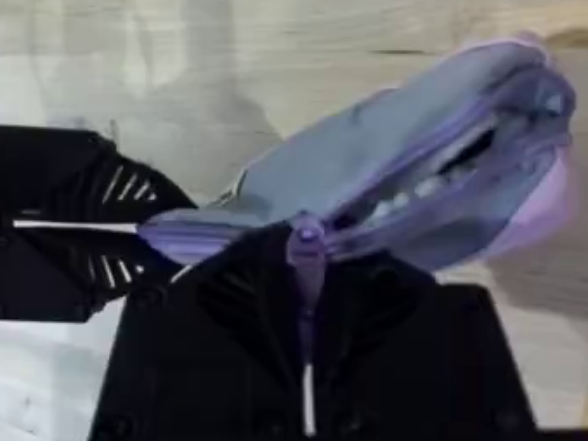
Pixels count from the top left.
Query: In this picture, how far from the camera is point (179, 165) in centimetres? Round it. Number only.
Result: 43
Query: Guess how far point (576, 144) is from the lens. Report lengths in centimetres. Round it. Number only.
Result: 31
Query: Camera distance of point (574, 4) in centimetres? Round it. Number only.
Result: 30
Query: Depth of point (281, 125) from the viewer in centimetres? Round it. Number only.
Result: 39
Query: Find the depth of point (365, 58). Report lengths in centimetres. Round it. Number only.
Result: 36
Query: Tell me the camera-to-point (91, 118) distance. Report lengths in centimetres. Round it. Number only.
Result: 47
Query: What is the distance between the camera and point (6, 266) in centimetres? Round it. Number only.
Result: 28
